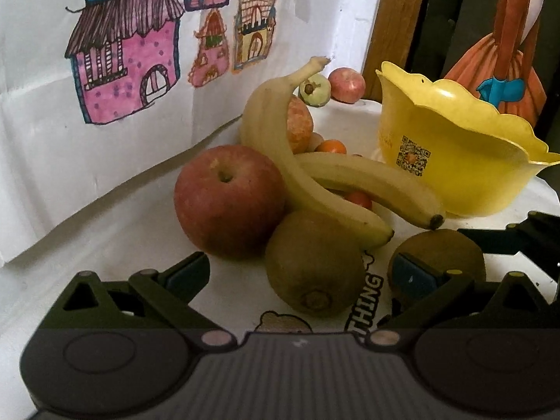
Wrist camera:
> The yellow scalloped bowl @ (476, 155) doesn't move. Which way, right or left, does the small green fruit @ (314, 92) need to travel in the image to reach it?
right
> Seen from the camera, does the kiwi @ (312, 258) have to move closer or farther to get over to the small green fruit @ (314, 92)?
farther
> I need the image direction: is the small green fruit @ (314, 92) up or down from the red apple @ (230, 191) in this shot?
up
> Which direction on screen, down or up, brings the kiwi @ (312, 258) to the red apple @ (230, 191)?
up
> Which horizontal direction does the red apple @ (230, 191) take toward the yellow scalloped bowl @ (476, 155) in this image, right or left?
right
